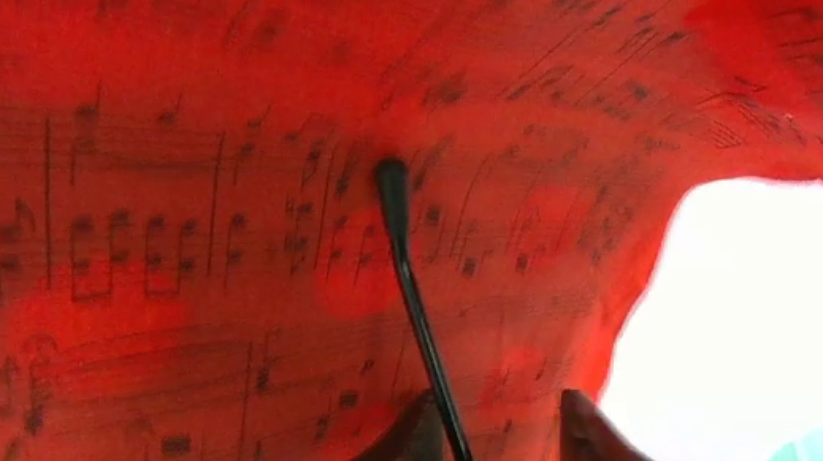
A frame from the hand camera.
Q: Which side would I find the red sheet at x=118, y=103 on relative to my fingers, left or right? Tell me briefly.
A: With the gripper as reference, the red sheet at x=118, y=103 sits to the left.
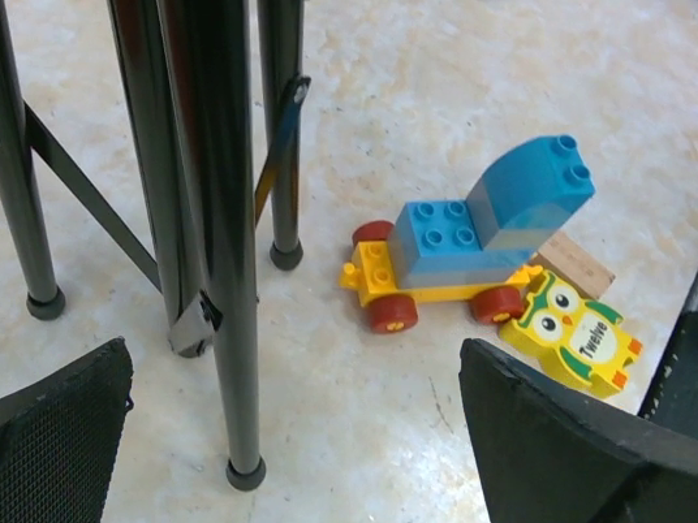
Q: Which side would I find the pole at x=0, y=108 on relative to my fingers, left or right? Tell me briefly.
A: With the gripper as reference, the pole at x=0, y=108 sits to the left.
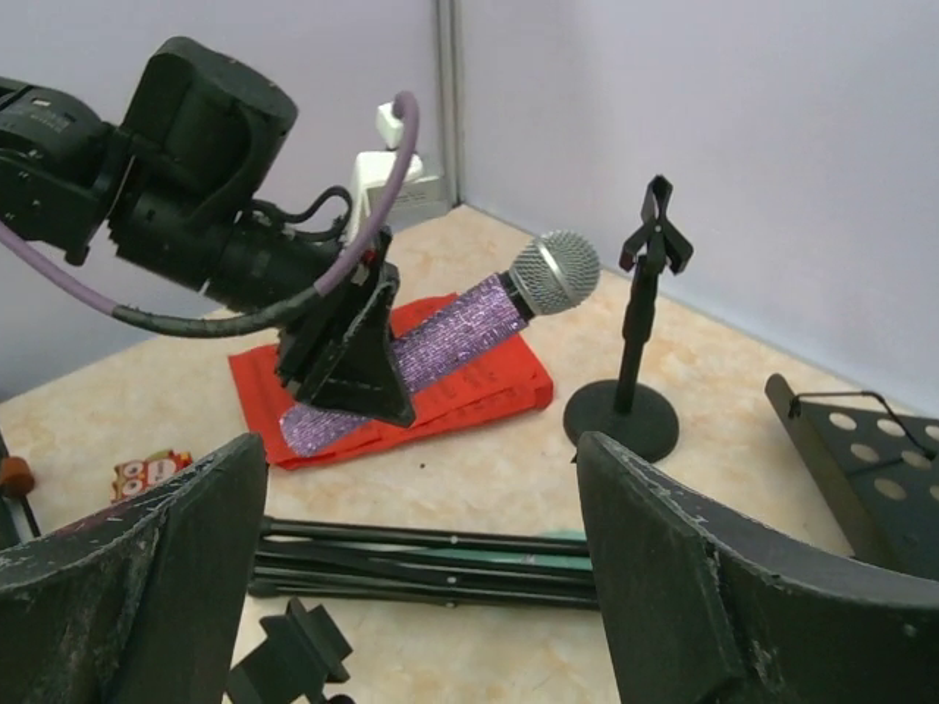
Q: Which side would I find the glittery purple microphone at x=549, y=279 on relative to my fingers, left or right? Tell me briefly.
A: With the gripper as reference, the glittery purple microphone at x=549, y=279 sits to the right.
